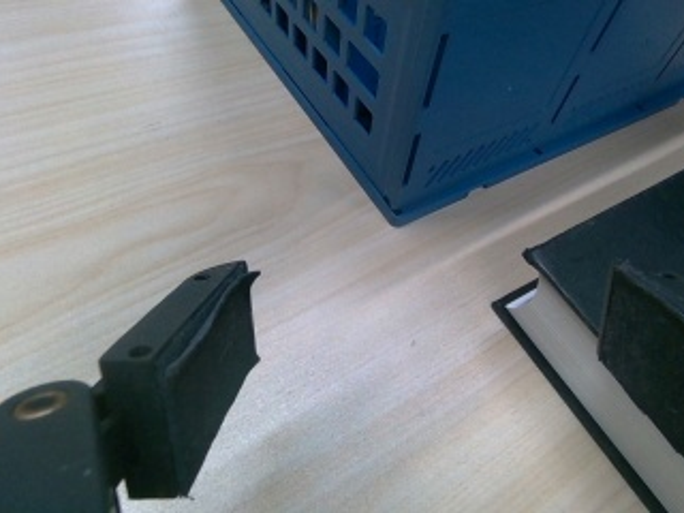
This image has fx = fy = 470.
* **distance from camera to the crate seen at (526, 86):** 166 millimetres
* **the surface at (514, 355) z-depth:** 163 millimetres
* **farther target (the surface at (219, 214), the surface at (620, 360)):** the surface at (219, 214)
